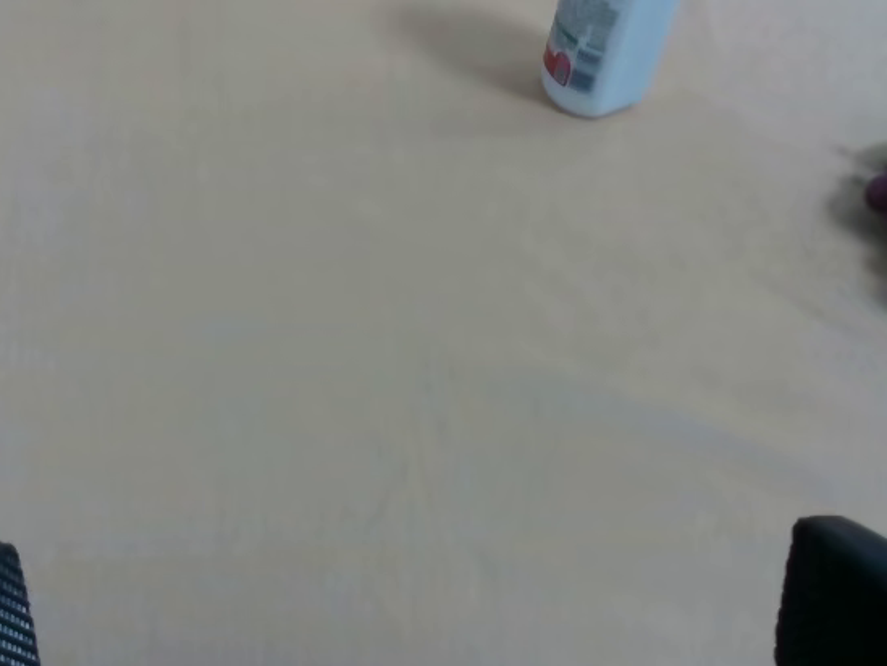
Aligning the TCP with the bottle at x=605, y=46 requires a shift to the right.
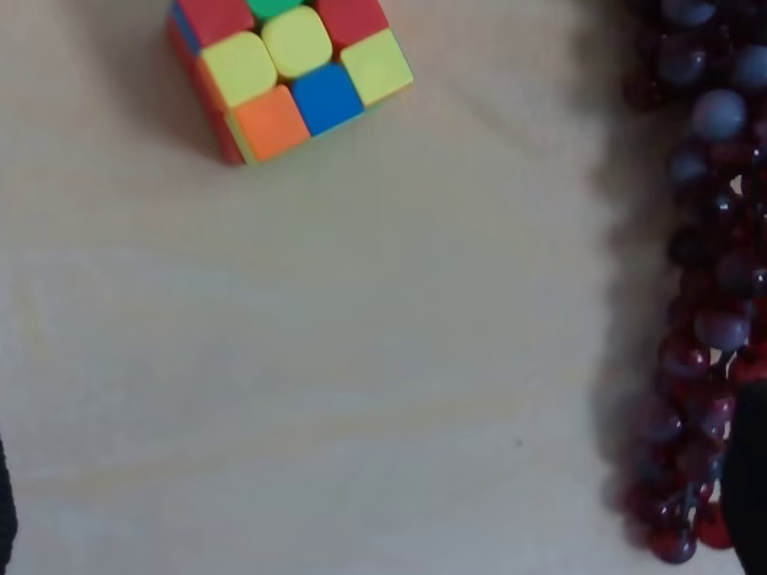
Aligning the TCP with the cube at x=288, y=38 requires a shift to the left.
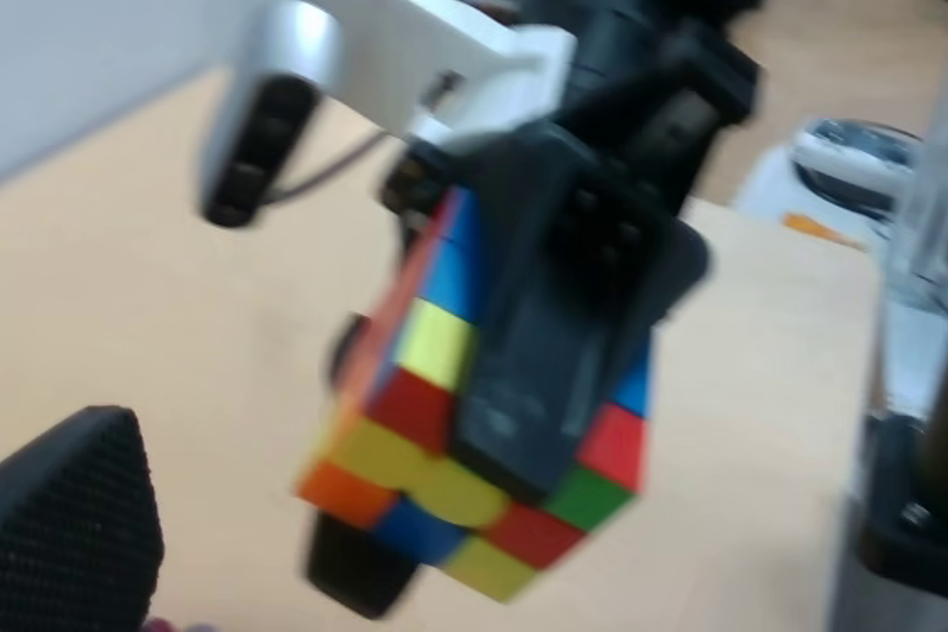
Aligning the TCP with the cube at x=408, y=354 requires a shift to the left.
